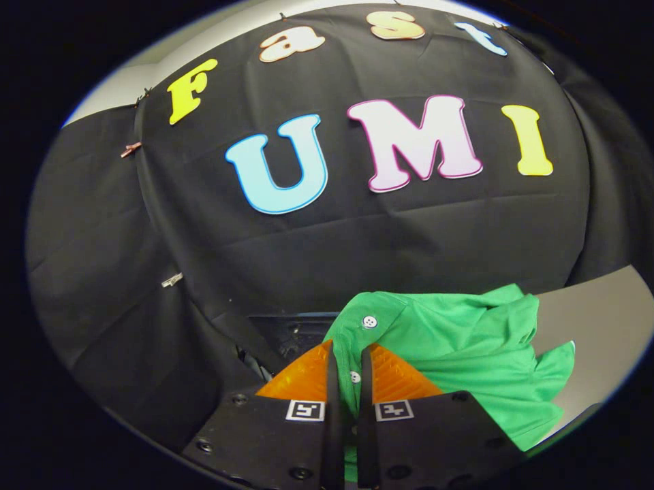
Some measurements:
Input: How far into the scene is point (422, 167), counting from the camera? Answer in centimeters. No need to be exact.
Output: 56
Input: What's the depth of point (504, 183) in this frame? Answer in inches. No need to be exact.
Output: 20
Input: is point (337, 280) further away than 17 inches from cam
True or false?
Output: True
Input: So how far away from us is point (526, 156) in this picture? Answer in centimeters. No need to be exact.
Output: 44
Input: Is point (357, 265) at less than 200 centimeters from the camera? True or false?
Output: True
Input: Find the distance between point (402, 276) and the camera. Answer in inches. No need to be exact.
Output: 27
